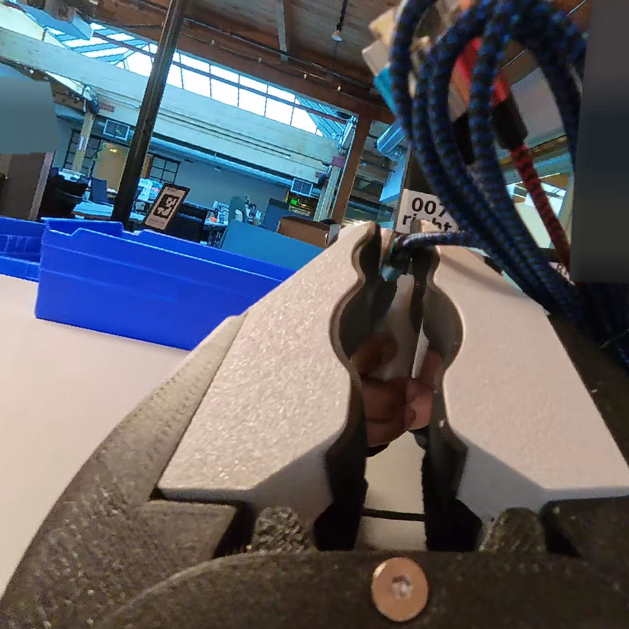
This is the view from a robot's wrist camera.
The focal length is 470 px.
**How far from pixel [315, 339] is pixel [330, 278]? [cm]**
2.1

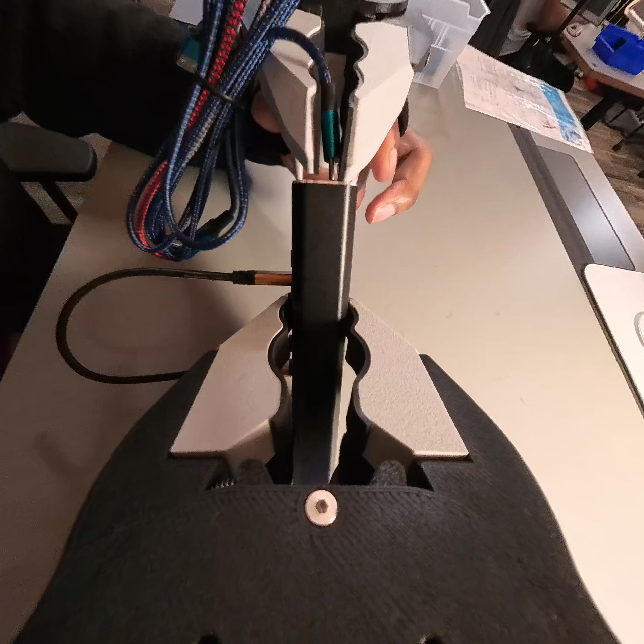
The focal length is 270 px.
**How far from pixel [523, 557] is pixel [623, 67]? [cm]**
280.8

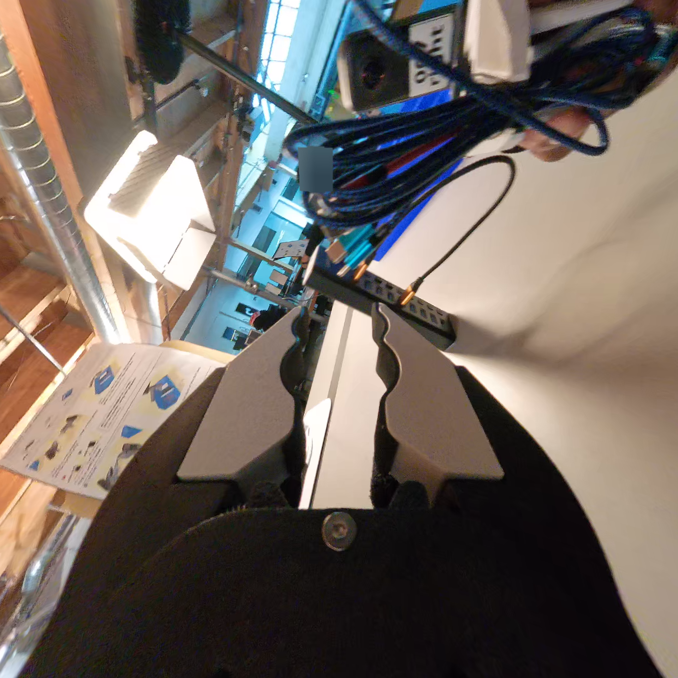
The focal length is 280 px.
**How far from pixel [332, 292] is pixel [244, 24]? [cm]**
690.4

